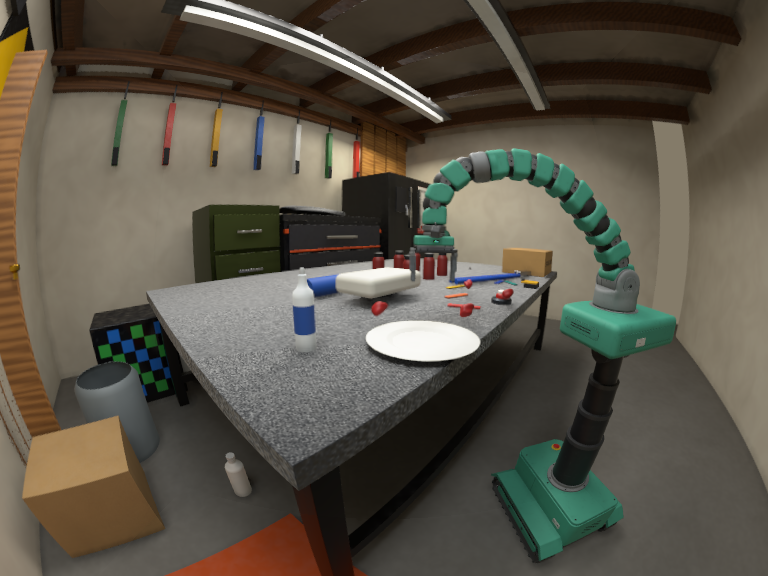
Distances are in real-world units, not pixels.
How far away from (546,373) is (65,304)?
14.818 feet

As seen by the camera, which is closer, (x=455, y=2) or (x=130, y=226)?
(x=455, y=2)

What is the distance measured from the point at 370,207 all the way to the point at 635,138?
3.99 m

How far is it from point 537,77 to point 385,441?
318.1cm

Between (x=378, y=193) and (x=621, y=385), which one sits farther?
(x=378, y=193)

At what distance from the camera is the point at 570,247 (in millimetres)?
3626

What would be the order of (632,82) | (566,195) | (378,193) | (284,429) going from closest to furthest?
(284,429)
(566,195)
(632,82)
(378,193)

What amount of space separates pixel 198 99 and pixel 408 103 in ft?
7.66

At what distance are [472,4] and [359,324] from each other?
6.346ft

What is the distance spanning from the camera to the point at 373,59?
2.46m

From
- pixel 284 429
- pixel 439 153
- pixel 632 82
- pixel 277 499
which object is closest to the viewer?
pixel 284 429

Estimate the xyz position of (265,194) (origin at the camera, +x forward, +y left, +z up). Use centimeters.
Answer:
(321.5, 142.2, 112.2)

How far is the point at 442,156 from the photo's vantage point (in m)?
4.70

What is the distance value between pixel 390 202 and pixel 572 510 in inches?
136.88

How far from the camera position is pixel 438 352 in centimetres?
75.5

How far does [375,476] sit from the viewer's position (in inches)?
50.18

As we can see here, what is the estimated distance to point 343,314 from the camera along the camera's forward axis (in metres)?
1.16

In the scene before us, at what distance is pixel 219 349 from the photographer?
75.6 centimetres

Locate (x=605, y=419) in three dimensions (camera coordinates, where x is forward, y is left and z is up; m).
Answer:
(0.750, -0.774, -0.459)

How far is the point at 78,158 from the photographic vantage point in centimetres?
145.2

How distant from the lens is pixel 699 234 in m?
2.12

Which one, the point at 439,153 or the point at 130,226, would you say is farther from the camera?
the point at 439,153

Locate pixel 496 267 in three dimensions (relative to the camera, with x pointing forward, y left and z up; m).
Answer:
(2.939, -1.184, 0.216)
